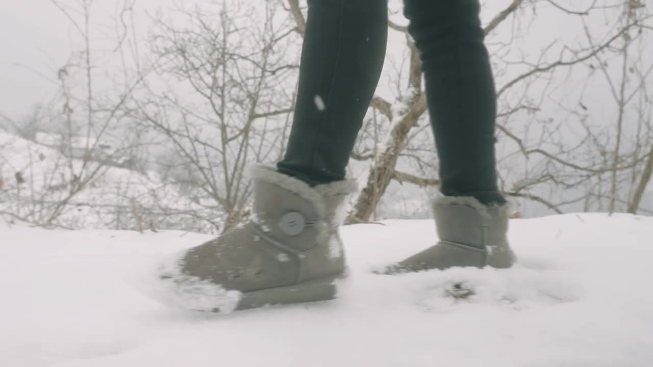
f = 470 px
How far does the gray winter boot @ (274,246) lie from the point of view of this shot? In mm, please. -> The distance from the camera to the gray winter boot @ (274,246) is 643 mm.
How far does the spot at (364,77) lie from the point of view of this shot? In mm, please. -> The distance from the camera to the spot at (364,77) is 654 mm.
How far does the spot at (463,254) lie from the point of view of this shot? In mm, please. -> The distance from the camera to the spot at (463,254) is 744 mm.
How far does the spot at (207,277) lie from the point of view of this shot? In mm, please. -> The distance from the camera to the spot at (207,277) is 611 mm.
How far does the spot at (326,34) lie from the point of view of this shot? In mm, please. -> The distance from the camera to the spot at (326,34) is 639 mm.
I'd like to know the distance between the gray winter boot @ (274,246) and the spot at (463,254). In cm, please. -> Between the gray winter boot @ (274,246) and the spot at (463,254), the distance is 30.9 cm.
